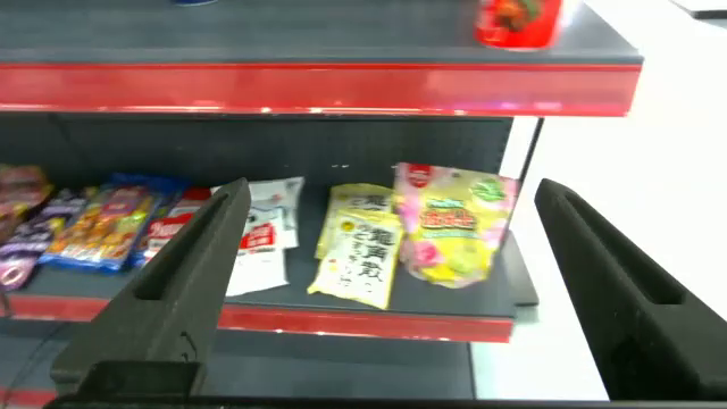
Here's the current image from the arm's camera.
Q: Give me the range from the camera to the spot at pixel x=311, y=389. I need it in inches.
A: 35.6 in.
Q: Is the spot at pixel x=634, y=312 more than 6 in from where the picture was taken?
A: No.
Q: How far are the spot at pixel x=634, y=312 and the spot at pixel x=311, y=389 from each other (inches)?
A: 37.3 in.
